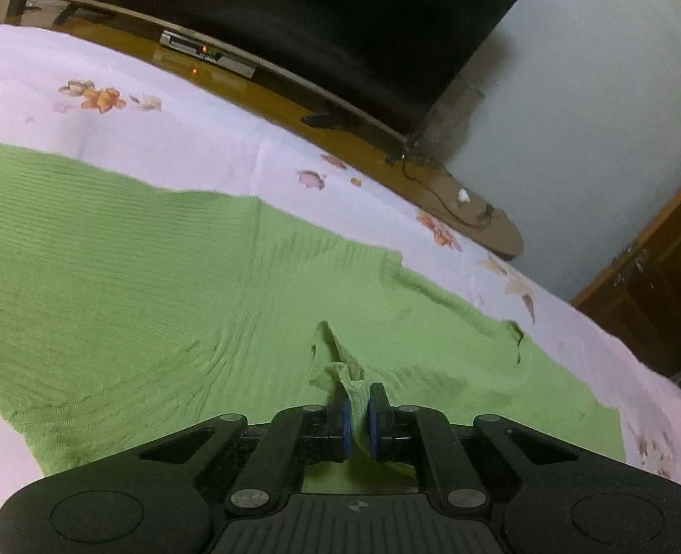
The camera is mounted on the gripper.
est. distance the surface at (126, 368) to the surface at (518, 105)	1131 mm
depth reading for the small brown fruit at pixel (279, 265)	not in view
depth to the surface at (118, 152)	206 mm
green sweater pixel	(126, 277)
